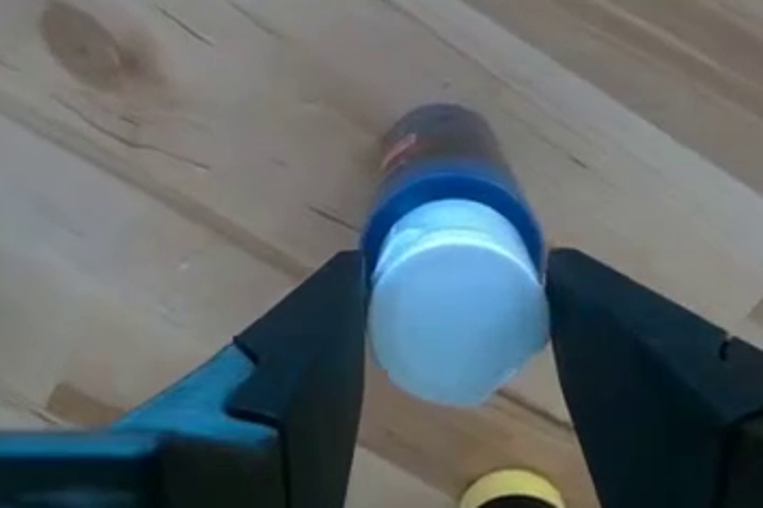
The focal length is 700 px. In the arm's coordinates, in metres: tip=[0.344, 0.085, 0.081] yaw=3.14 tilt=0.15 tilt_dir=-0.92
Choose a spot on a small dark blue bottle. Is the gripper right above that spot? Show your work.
Small dark blue bottle: at (442, 231)
Where the gripper would land: (469, 273)
Error right in the picture ≈ -0.005 m
Error up in the picture ≈ 0.009 m
Picture right, in the arm's axes = (cos(yaw), sin(yaw)) = (cos(3.14), sin(3.14)) = (-1.000, 0.002)
Picture up, in the arm's axes = (-sin(yaw), cos(yaw)) = (-0.002, -1.000)
Move = error right × picture right + error up × picture up = -0.005 × (-1.000, 0.002) + 0.009 × (-0.002, -1.000) = (0.005, -0.009) m
Goal = tip + move = (0.344, 0.085) + (0.005, -0.009) = (0.349, 0.076) m
Length of the move = √(0.005² + (-0.009)²) = 0.010 m
Lined up (within 0.02 m)? 0.010 < 0.02, so yes
